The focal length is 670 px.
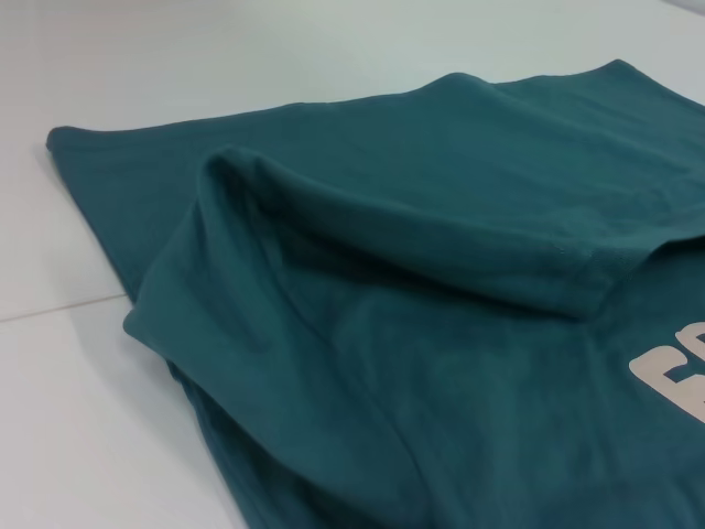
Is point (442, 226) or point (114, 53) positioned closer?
point (442, 226)

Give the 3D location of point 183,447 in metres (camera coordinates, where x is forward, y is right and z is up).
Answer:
(0.248, -0.060, -0.066)

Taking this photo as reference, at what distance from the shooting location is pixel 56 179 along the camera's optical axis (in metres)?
0.399

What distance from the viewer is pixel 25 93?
0.495 m

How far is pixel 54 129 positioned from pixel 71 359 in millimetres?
211

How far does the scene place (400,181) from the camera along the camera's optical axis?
0.426 meters

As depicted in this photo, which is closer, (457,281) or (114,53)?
(457,281)

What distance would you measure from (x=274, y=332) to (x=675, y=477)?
161mm

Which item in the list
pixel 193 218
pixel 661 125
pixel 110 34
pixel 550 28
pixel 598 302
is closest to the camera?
pixel 193 218

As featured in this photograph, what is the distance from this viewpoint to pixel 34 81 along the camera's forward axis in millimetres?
515

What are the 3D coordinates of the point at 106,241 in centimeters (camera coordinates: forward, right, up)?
(34.5, -12.2, 1.4)

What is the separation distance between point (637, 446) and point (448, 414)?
73 mm

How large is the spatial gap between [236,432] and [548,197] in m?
0.262

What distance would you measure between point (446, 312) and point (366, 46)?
41.2cm

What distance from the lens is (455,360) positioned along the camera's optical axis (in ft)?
0.960

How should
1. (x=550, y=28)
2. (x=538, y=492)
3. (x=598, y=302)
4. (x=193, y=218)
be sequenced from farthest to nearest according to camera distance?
(x=550, y=28), (x=598, y=302), (x=193, y=218), (x=538, y=492)

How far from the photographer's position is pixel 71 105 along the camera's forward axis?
48.5 cm

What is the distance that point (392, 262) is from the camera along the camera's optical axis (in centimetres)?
31.0

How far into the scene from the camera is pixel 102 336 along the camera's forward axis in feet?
0.960

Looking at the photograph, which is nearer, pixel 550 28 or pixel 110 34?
pixel 110 34

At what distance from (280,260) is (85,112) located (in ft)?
0.840

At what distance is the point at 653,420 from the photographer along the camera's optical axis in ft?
0.905

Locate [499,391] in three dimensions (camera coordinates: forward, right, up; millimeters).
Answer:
(280, 64, -51)
